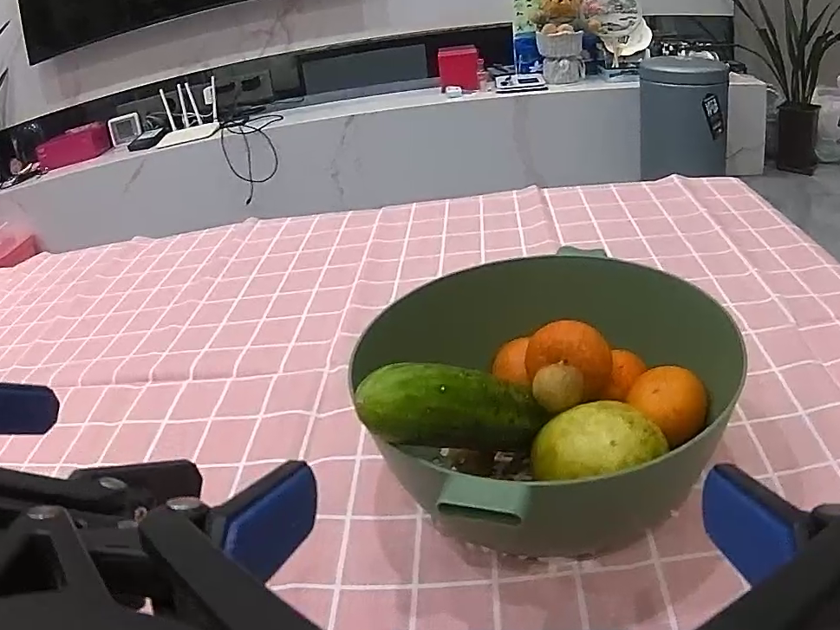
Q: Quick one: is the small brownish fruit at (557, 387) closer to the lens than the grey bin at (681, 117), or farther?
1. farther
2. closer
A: 2
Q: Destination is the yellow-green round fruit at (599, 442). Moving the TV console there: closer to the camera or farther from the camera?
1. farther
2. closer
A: 2
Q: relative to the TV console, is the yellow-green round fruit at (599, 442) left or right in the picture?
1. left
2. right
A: 2
